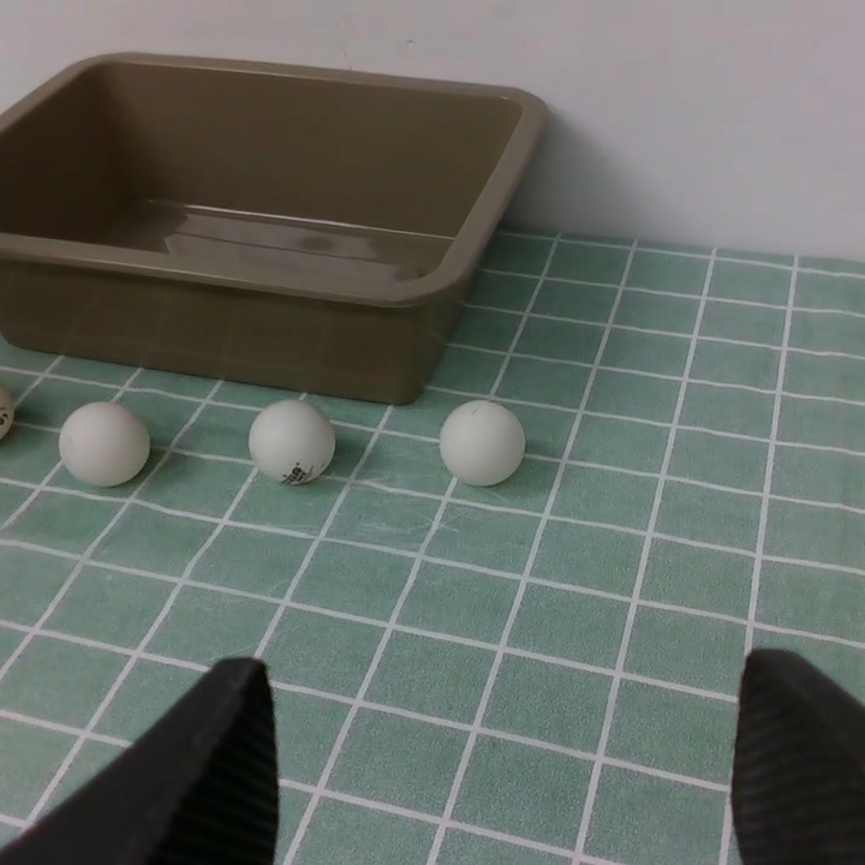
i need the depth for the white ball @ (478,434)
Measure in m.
It's about 0.496 m away.
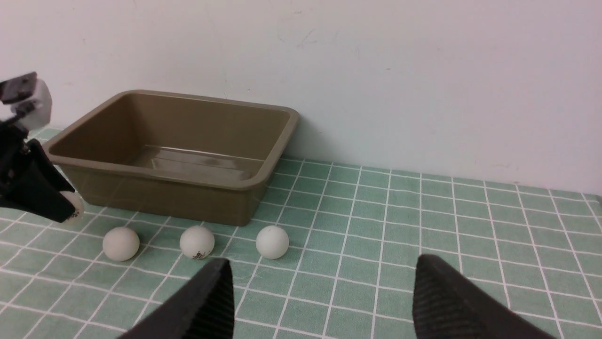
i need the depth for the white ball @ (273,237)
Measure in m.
It's about 0.507 m away.
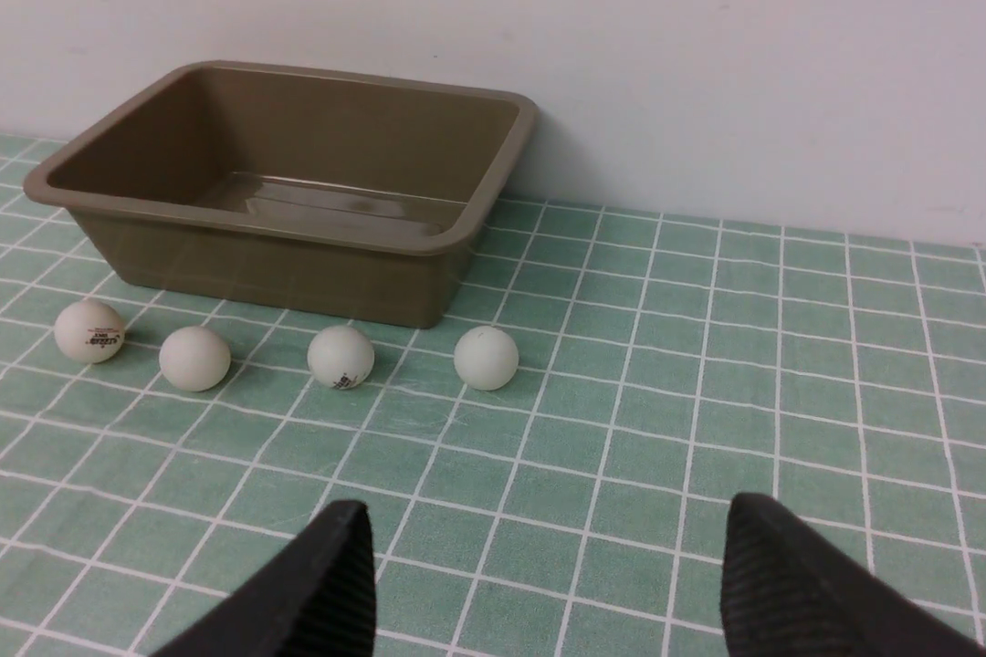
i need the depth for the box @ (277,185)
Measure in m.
It's about 0.715 m away.
